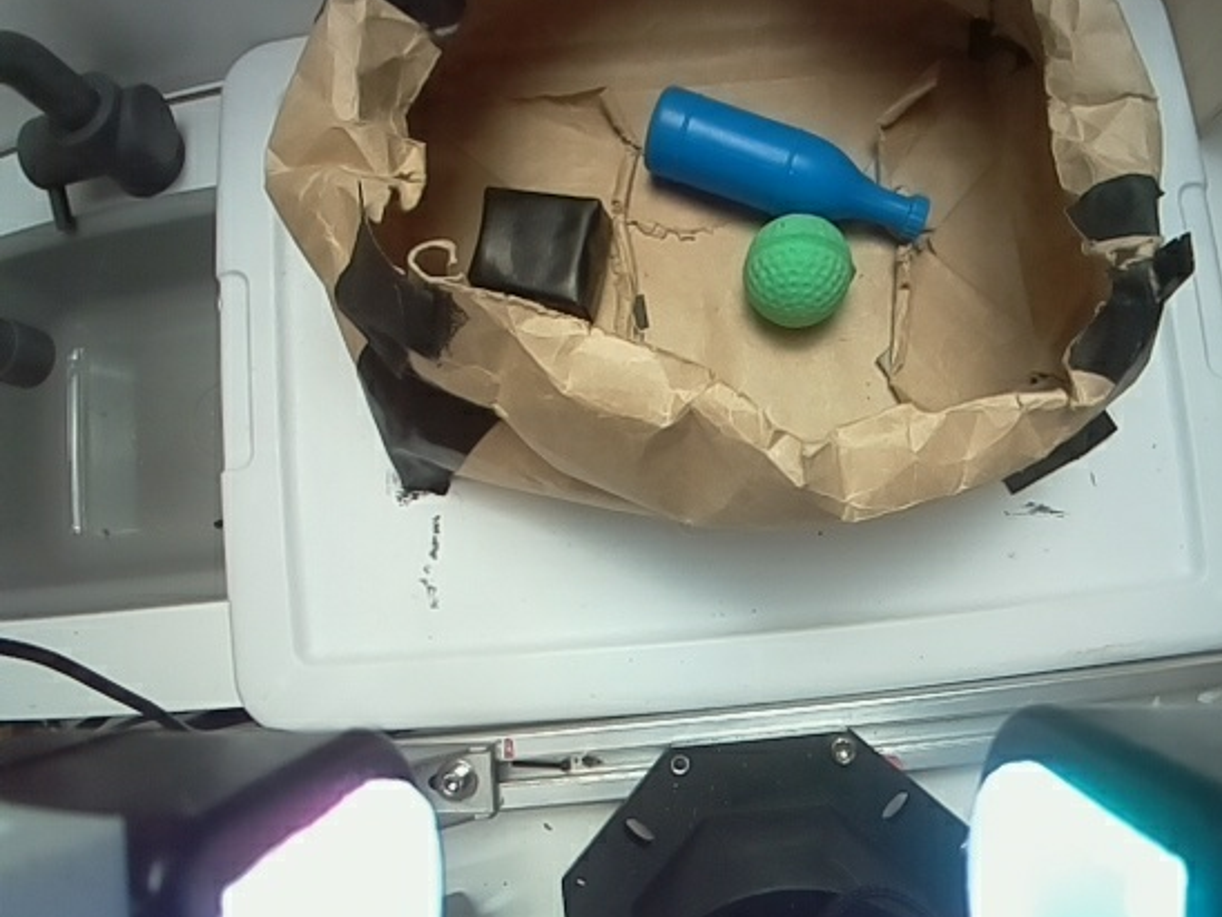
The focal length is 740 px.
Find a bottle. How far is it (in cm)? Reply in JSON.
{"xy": [772, 163], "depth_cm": 27.2}
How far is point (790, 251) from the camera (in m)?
0.261
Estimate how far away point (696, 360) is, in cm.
29.2
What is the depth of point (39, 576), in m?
0.305
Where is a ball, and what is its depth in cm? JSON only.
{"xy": [799, 271], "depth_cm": 26.1}
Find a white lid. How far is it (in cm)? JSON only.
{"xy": [667, 616], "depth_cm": 28.6}
